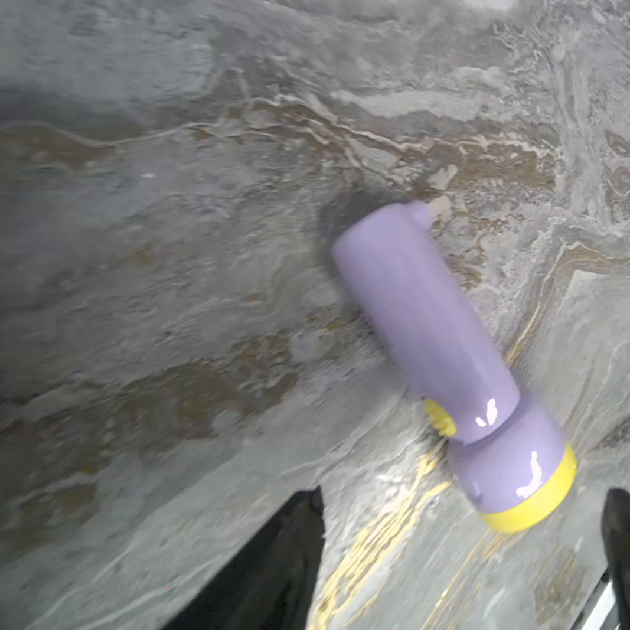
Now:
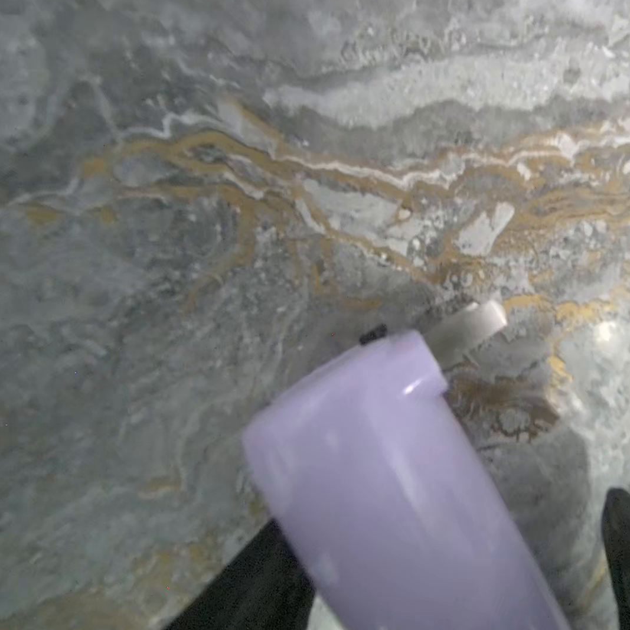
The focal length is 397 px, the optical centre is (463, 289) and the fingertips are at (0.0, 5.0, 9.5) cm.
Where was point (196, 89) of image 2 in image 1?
[295, 84]
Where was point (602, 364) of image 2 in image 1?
[503, 254]
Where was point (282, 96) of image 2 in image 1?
[340, 95]
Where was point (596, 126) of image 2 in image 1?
[496, 134]
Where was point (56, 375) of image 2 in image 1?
[197, 226]
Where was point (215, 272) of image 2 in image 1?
[298, 179]
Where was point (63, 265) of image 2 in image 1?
[209, 164]
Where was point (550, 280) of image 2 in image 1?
[476, 207]
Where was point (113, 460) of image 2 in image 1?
[227, 280]
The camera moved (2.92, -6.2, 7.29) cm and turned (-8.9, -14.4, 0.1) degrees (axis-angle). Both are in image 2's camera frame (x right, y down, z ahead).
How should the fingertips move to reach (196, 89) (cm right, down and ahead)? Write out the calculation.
In image 1: (295, 84)
Lens distortion: small
Without the rotation = (295, 84) rotated by (8.9, 14.4, -0.1) degrees = (393, 18)
Disparity in x = 393 − 196 = 197 px
Pixels from centre = 393 − 463 = -70 px
Depth = (focal length × move right − pixels from centre × move ahead) / disparity = (397 × 2.92 − (-70) × 7.29) / 197 = (1159.24 − (-510.3)) / 197 = 1669.54 / 197 = 8.5 cm
Right of the camera ≈ -5.7 cm
Down from the camera ≈ -4.0 cm
Offset = (right, down, depth) − fingertips = (-5.7, -4.0, 8.5) − (0.0, 5.0, 9.5) = (-5.7, -9.0, -1.0) cm
If I closed now, would that point be between the fingertips? no
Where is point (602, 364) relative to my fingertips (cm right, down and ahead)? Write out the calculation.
In image 1: (503, 254)
Lens distortion: small
Without the rotation = (503, 254) rotated by (8.9, 14.4, -0.1) degrees = (611, 186)
Disparity in y = 186 − 364 = -178 px
Pixels from centre = 186 − 289 = -103 px
Depth = (focal length × move down − pixels from centre × move ahead) / disparity = (397 × (-6.2) − (-103) × 7.29) / (-178) = (-2461.4 − (-750.87)) / (-178) = -1710.53 / (-178) = 9.6 cm
Right of the camera = (x − centre x) × depth / focal length = (602 − 463) × 9.6 / 397 = 3.4 cm
Down from the camera = (y − centre y) × depth / focal length = (364 − 289) × 9.6 / 397 = 1.8 cm
Offset = (right, down, depth) − fingertips = (3.4, 1.8, 9.6) − (0.0, 5.0, 9.5) = (3.4, -3.2, 0.1) cm
If I closed now, would that point be between the fingertips? no
